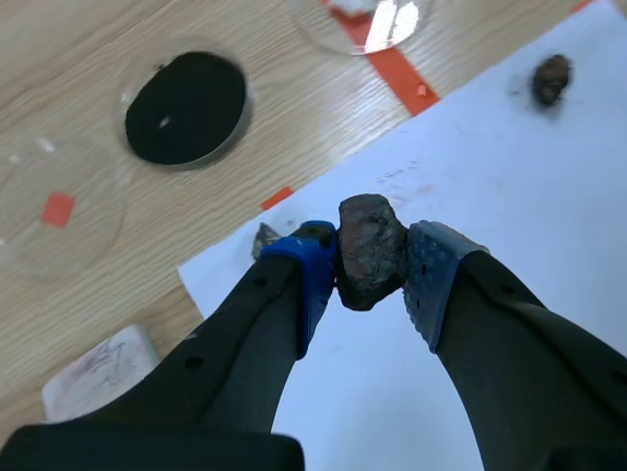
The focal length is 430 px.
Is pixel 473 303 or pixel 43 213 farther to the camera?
pixel 43 213

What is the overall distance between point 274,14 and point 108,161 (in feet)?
0.468

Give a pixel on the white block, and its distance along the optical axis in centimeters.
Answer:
(95, 373), 22.5 centimeters

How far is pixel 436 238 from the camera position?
116 millimetres

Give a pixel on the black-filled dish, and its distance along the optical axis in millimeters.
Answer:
[185,108], 270 millimeters

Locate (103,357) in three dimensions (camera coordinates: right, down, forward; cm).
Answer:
(-11.0, 6.4, 22.6)

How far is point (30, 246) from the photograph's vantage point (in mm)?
265

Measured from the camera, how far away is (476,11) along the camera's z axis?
0.261m

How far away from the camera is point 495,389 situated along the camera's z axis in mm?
94

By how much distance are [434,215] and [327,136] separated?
0.078m

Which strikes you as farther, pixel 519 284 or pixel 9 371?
pixel 9 371

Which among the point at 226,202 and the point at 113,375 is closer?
the point at 113,375

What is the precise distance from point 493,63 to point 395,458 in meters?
0.226

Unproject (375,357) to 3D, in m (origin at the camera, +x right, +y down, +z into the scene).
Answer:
(0.032, 0.063, 0.221)

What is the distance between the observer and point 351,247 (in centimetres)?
12.7

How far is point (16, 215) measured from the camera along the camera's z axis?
0.271 metres

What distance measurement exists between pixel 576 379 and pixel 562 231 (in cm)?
17.8

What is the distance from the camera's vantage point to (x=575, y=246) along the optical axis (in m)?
0.221

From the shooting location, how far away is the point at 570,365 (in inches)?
2.87
